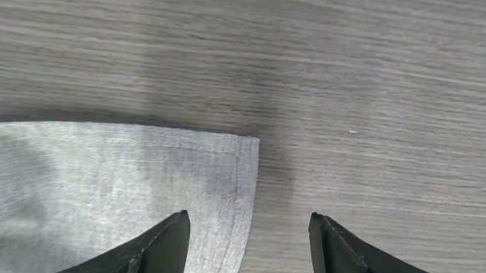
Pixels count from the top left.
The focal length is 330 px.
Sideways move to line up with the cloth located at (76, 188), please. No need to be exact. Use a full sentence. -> The side-to-side move that centers the gripper on the cloth located at (76, 188) is 9 centimetres to the left.
